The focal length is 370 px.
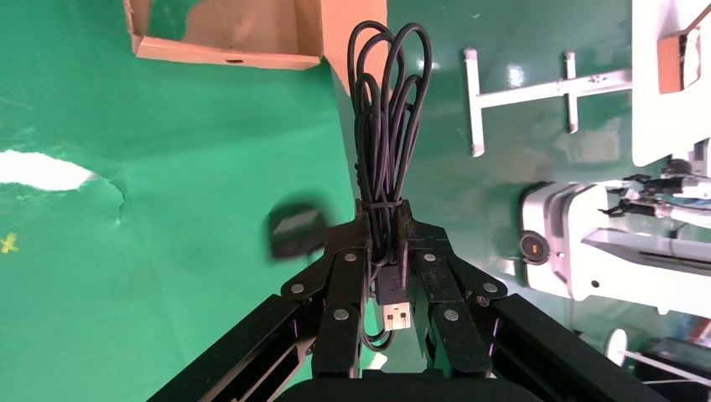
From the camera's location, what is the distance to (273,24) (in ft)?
1.345

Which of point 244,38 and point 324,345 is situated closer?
point 324,345

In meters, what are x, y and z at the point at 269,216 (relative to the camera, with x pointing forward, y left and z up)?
(0.424, 0.102, -0.013)

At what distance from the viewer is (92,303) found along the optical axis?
336 mm

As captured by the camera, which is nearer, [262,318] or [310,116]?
[262,318]

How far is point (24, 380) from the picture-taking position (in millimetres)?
314

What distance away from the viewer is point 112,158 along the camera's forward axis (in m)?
0.337

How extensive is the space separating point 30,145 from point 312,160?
0.862 feet

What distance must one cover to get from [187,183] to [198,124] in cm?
6.2

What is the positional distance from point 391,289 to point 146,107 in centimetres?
32.4

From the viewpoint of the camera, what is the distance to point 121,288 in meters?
0.349

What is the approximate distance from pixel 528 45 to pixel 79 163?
720 millimetres

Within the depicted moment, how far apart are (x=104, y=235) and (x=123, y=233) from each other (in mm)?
15

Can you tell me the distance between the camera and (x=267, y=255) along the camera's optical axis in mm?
427

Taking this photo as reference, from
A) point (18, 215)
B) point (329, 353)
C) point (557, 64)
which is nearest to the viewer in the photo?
point (329, 353)

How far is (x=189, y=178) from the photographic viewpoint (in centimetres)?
37.5

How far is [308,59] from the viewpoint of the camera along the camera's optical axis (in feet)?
1.279

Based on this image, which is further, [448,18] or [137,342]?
[448,18]

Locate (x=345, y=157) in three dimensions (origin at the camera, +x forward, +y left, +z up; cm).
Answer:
(47.6, 1.6, 6.1)

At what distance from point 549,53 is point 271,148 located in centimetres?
61.6

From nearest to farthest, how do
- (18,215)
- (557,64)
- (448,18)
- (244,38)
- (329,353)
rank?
(329,353), (18,215), (244,38), (448,18), (557,64)

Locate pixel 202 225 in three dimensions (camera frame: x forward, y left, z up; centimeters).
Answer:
(38.5, 16.4, -2.2)

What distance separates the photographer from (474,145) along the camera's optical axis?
620 mm
